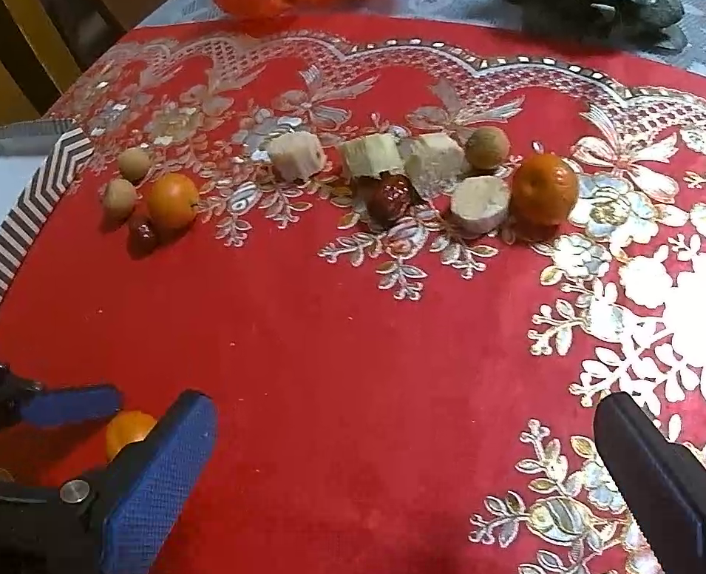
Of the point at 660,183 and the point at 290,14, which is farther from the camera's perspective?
the point at 290,14

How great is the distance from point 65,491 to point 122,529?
15 mm

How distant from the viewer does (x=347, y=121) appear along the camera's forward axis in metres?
0.29

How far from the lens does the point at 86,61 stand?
822mm

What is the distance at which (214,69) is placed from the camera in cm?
37.1

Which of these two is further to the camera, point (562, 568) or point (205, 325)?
point (205, 325)

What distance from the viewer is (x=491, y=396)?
0.18 meters

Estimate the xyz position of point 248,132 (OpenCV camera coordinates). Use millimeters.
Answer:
(-78, -109, 308)

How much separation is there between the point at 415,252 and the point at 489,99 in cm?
13.1

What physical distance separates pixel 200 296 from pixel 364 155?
0.12 meters

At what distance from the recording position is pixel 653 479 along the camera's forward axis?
7.1cm

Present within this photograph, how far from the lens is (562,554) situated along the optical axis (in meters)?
0.14

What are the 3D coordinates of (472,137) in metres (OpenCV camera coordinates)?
(0.064, -0.082, 0.233)

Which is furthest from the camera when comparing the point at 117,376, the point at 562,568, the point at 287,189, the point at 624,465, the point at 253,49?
the point at 253,49

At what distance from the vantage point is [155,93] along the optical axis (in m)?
0.38

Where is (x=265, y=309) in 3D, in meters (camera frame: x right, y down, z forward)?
(-0.045, 0.012, 0.231)

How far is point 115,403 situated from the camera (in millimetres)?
214

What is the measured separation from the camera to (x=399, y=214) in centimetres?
23.3

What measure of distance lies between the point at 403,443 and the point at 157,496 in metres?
0.12

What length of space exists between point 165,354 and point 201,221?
0.09 m

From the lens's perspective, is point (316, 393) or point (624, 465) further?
point (316, 393)

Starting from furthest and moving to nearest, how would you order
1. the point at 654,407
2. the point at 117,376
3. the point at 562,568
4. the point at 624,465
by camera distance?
the point at 117,376
the point at 654,407
the point at 562,568
the point at 624,465

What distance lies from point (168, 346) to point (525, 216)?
7.85 inches
